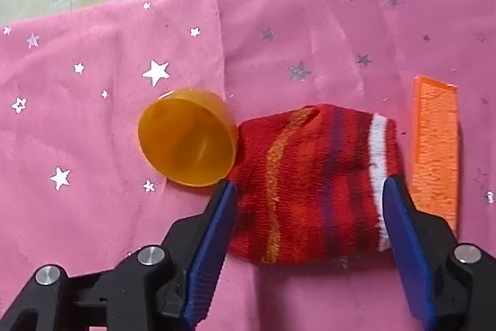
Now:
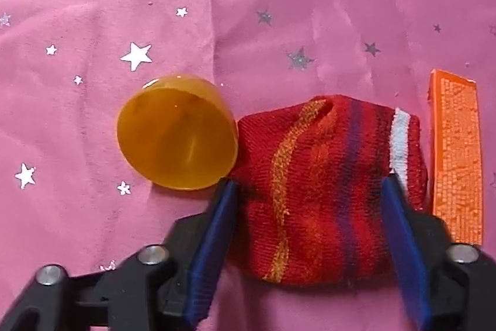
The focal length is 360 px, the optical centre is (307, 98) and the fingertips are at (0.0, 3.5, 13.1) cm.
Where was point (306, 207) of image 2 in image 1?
[294, 195]
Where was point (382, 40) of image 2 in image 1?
[374, 52]
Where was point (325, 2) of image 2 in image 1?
[322, 19]
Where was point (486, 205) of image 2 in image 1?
[466, 197]
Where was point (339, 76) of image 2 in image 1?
[333, 86]
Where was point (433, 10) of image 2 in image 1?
[422, 22]
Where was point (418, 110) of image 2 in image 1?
[402, 112]
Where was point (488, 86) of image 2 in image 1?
[473, 89]
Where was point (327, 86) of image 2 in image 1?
[320, 95]
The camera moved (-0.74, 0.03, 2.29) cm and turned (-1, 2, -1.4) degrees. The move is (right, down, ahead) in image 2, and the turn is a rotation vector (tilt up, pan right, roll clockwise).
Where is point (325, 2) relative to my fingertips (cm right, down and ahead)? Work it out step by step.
Same point in image 1: (322, 19)
Lens distortion: small
With the camera's turn undone = (322, 19) rotated by (1, -2, 1.4) degrees = (311, 13)
Parallax in x = 311 − 325 = -14 px
Pixels from centre = 311 − 307 = 4 px
Depth = (focal length × move right − pixels from centre × move ahead) ÷ parallax = (360 × (-0.74) − 4 × 2.29) ÷ (-14) = (-266.4 − 9.16) ÷ (-14) = -275.56 ÷ (-14) = 19.7 cm
Right of the camera ≈ 1.0 cm
Down from the camera ≈ -5.4 cm
Offset = (right, down, depth) − fingertips = (1.0, -5.4, 19.7) − (0.0, 3.5, 13.1) = (1.0, -8.9, 6.6) cm
Would closing now pinch that exact spot? no
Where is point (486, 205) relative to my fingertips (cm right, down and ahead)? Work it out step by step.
Same point in image 1: (466, 197)
Lens distortion: too large to triangulate
Estimated depth ≈ 14.7 cm
Right of the camera ≈ 8.3 cm
Down from the camera ≈ 5.0 cm
Offset = (right, down, depth) − fingertips = (8.3, 5.0, 14.7) − (0.0, 3.5, 13.1) = (8.3, 1.5, 1.6) cm
Would closing now pinch that exact spot? no
